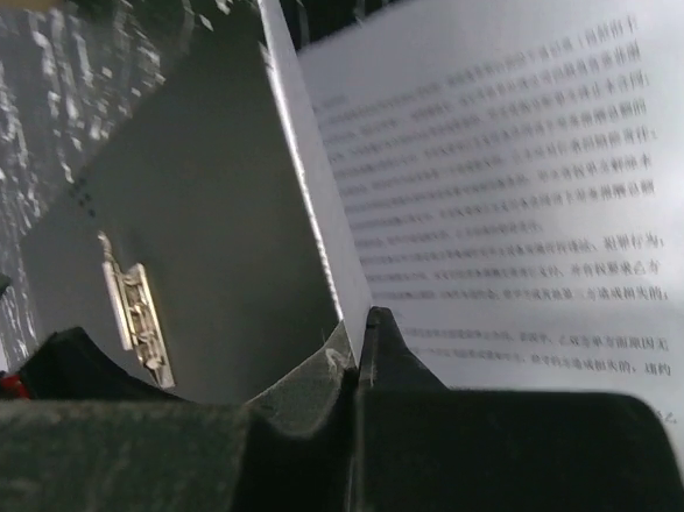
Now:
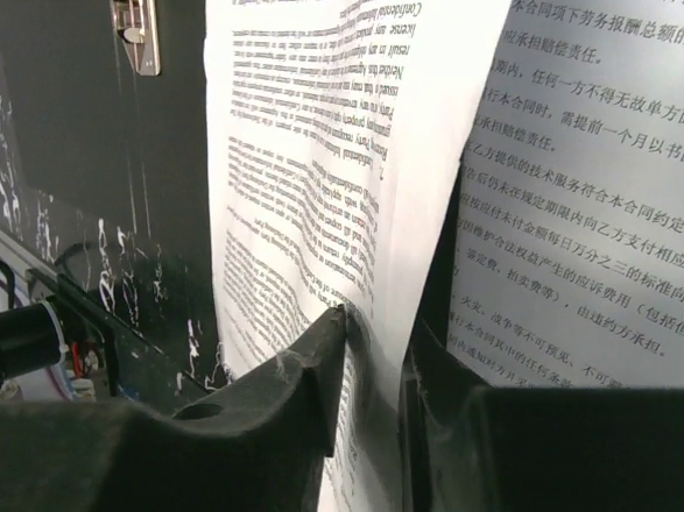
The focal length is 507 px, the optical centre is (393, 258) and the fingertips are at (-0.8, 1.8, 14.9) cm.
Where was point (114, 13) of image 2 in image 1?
[139, 355]
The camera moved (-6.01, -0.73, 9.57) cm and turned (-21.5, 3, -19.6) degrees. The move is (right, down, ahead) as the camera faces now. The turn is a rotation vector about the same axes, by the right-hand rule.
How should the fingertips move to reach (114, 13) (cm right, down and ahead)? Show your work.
Match in image 1: (139, 355)
Lens distortion: small
Without the rotation = (139, 355) rotated by (21.5, -3, 19.6) degrees = (111, 64)
Parallax in y = 64 - 13 = 51 px
Pixels from centre = 64 - 258 = -194 px
Depth = (focal length * move down - pixels from centre * move ahead) / parallax = (507 * (-0.73) - (-194) * 9.57) / 51 = (-370.11 - (-1856.58)) / 51 = 1486.47 / 51 = 29.1 cm
Right of the camera: about -16.2 cm
Down from the camera: about -14.4 cm
From the fingertips = (right, down, depth) - fingertips = (-16.2, -14.4, 29.1) - (-0.8, 1.8, 14.9) = (-15.4, -16.2, 14.2) cm
Would closing now pinch that exact spot? no
